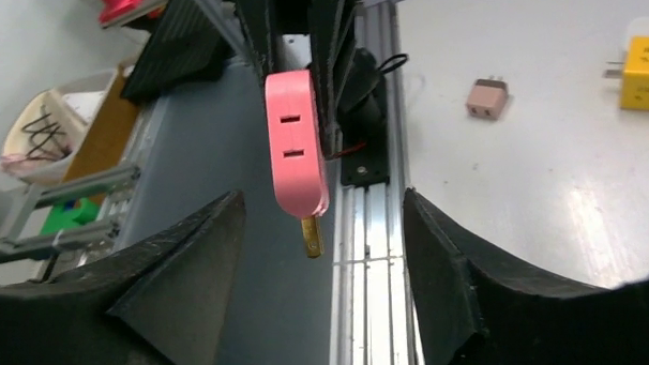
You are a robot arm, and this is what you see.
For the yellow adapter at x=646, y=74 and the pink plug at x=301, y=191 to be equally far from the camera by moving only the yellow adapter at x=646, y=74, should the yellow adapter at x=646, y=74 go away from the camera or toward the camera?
toward the camera
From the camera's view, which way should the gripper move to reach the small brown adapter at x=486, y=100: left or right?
right
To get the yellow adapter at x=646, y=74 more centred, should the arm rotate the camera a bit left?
no
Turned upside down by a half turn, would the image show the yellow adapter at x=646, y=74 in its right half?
no
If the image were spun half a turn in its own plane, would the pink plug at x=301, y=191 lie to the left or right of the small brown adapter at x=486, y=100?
right
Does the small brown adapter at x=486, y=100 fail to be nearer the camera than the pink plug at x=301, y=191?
yes
